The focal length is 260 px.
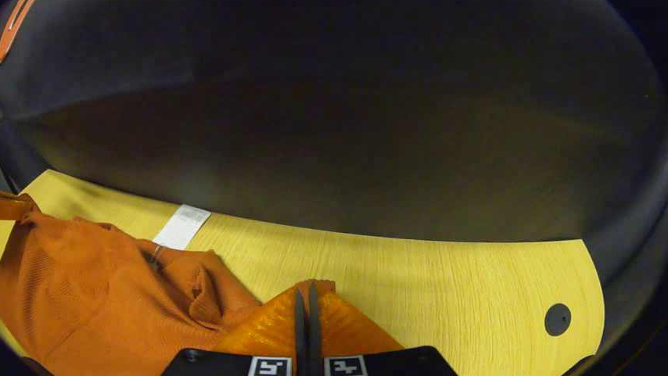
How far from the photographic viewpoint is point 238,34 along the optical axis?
0.10 meters

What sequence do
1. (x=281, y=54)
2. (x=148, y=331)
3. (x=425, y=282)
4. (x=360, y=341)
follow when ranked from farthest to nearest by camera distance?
(x=425, y=282)
(x=148, y=331)
(x=281, y=54)
(x=360, y=341)

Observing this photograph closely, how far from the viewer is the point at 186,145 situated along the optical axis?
0.563 feet

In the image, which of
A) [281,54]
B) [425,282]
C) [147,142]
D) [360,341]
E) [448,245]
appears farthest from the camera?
[448,245]

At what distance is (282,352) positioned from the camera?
0.07m

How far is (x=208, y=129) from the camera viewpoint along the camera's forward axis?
156 mm

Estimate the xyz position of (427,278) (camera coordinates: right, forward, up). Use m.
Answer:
(0.096, 0.226, -0.103)

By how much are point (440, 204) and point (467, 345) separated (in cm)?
15.5

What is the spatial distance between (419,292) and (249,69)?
24.7 cm

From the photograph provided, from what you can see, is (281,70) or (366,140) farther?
(366,140)

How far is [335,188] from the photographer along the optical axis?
200 mm

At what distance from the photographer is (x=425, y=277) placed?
22.8 centimetres

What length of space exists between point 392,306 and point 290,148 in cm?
17.8

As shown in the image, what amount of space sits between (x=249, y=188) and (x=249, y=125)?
84 millimetres

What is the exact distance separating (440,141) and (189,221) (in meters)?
0.28

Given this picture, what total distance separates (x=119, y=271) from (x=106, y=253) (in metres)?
0.04

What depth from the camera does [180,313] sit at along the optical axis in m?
0.15

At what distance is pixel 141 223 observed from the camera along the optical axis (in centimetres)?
25.2

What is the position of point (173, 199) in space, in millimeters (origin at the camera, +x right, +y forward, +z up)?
(-199, 265, -18)

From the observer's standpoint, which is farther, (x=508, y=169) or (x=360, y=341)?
(x=508, y=169)

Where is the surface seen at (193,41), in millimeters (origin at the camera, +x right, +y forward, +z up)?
(-74, 98, 91)

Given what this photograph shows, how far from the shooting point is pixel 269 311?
0.10 metres
